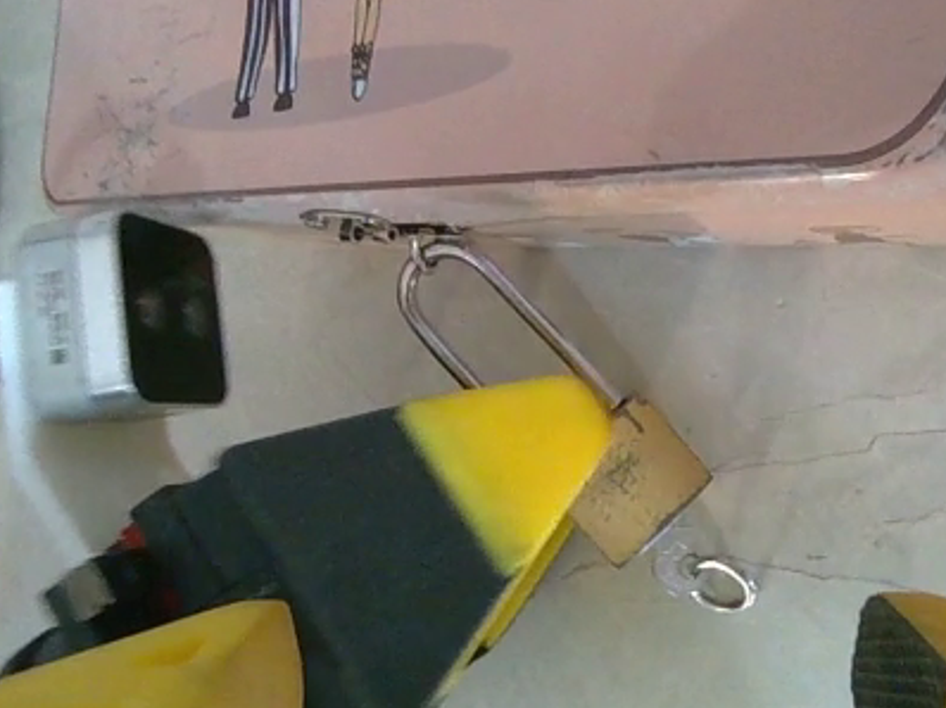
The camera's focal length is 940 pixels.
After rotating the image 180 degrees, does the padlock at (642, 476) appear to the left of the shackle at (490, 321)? yes
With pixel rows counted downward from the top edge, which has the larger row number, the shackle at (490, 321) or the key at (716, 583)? the key
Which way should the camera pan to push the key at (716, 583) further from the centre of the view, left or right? left
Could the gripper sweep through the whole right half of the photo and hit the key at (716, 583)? yes
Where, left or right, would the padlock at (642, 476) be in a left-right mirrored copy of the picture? left
